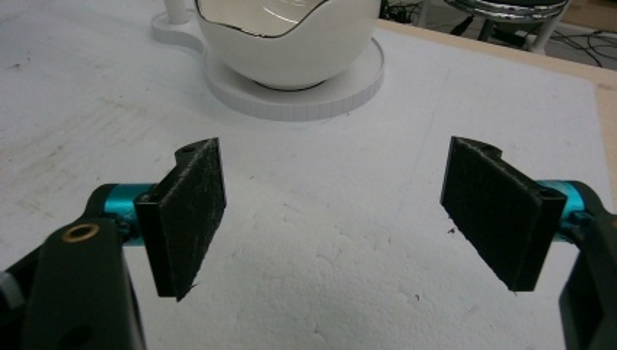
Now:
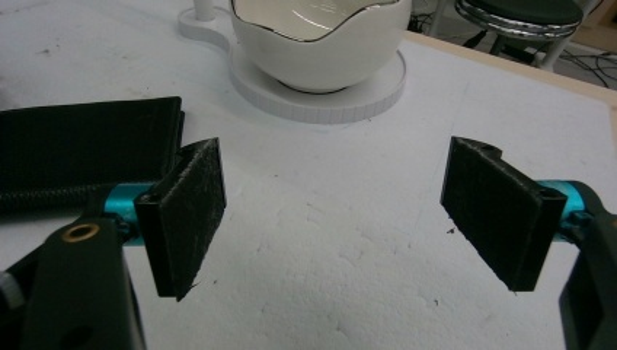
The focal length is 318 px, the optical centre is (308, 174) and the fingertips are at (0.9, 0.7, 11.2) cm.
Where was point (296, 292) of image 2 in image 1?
[272, 296]
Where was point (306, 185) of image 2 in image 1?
[282, 185]
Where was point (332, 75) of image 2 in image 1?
[305, 70]
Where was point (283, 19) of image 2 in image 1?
[252, 17]
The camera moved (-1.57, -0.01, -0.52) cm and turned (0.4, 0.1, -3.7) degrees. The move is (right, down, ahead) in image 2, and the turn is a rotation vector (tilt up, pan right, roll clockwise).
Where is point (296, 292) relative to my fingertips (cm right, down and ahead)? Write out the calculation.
Same point in image 1: (272, 296)
Lens distortion: small
Without the rotation = (272, 296) rotated by (-0.4, -0.1, 3.7) degrees = (263, 296)
Parallax in x = 263 - 296 = -33 px
Pixels from centre = 263 - 308 = -45 px
Depth = (focal length * move right - pixels from centre * move ahead) / parallax = (318 * (-1.57) - (-45) * (-0.52)) / (-33) = (-499.26 - 23.4) / (-33) = -522.66 / (-33) = 15.8 cm
Right of the camera = (x - centre x) * depth / focal length = (296 - 308) * 15.8 / 318 = -0.6 cm
Down from the camera = (y - centre y) * depth / focal length = (292 - 174) * 15.8 / 318 = 5.9 cm
Offset = (right, down, depth) - fingertips = (-0.6, 5.9, 15.8) - (0.9, 0.7, 11.2) = (-1.5, 5.2, 4.6) cm
Would the fingertips close on that exact spot? no
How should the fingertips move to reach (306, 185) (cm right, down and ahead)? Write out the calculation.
Same point in image 1: (282, 185)
Lens distortion: small
Without the rotation = (282, 185) rotated by (-0.4, -0.1, 3.7) degrees = (281, 186)
Parallax in x = 281 - 306 = -25 px
Pixels from centre = 281 - 308 = -27 px
Depth = (focal length * move right - pixels from centre * move ahead) / parallax = (318 * (-1.57) - (-27) * (-0.52)) / (-25) = (-499.26 - 14.04) / (-25) = -513.3 / (-25) = 20.5 cm
Right of the camera = (x - centre x) * depth / focal length = (306 - 308) * 20.5 / 318 = -0.1 cm
Down from the camera = (y - centre y) * depth / focal length = (185 - 174) * 20.5 / 318 = 0.7 cm
Offset = (right, down, depth) - fingertips = (-0.1, 0.7, 20.5) - (0.9, 0.7, 11.2) = (-1.0, 0.0, 9.3) cm
Would the fingertips close on that exact spot? no
